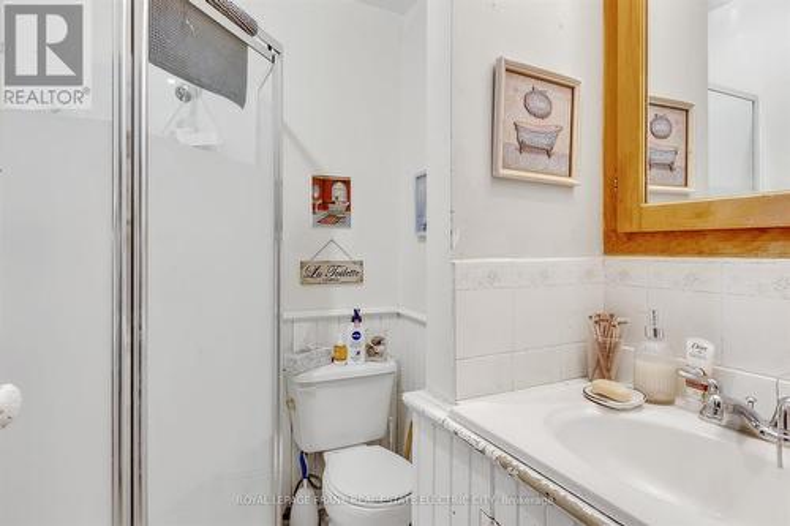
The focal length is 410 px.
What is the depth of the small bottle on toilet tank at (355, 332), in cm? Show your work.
Edges: (356, 308), (356, 362)
Actual size ~ 23.1 cm
Size in pixels = 362 - 308 = 54 px
Depth = focal length * actual size / size in pixels = 410 * 23.1 / 54 = 175.4 cm
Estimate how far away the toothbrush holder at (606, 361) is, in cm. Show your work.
Edges: (607, 338), (607, 379)
Actual size ~ 10.0 cm
Size in pixels = 379 - 338 = 41 px
Depth = focal length * actual size / size in pixels = 410 * 10.0 / 41 = 100.0 cm
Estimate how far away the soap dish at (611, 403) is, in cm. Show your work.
Edges: (582, 394), (644, 402)
Actual size ~ 12.9 cm
Size in pixels = sqrt((644 - 582)**2 + (402 - 394)**2) = 63 px
Depth = focal length * actual size / size in pixels = 410 * 12.9 / 63 = 84.0 cm
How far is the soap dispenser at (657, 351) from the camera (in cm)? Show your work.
Edges: (655, 310), (655, 404)
Actual size ~ 20.0 cm
Size in pixels = 404 - 310 = 94 px
Depth = focal length * actual size / size in pixels = 410 * 20.0 / 94 = 87.2 cm
